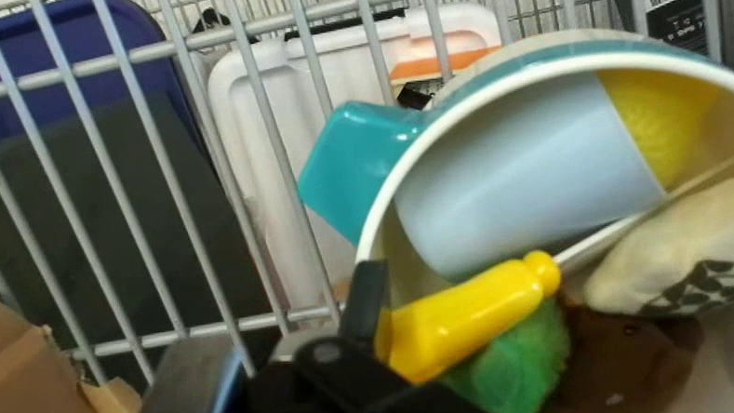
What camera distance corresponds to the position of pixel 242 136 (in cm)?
69.0

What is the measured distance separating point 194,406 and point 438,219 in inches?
3.88

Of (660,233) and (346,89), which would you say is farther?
(346,89)

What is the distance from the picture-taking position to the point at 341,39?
2.085ft

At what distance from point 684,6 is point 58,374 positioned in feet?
1.93

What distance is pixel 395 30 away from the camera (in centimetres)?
62.3

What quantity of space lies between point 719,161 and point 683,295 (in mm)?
38

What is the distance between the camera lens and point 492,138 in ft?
0.57

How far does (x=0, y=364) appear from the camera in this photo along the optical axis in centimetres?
26.6

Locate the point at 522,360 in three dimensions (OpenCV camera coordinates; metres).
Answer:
(0.043, 0.043, 0.187)

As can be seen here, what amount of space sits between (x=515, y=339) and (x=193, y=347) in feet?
0.32

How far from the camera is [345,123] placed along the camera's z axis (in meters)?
0.17

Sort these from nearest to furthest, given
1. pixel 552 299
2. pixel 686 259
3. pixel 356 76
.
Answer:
pixel 686 259
pixel 552 299
pixel 356 76

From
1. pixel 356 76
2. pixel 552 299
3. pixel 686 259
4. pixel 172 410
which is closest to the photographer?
pixel 172 410

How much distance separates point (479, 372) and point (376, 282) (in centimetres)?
5.6

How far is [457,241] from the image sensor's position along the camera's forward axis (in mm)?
190

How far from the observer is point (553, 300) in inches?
7.97

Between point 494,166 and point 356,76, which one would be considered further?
point 356,76

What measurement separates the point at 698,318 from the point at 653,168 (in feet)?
0.20

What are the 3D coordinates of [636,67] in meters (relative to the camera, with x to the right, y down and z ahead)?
(0.060, -0.031, 0.145)

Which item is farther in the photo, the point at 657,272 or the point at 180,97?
the point at 180,97

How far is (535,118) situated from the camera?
0.17 meters

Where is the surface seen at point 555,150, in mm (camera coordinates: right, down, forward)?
(48, -14, 170)
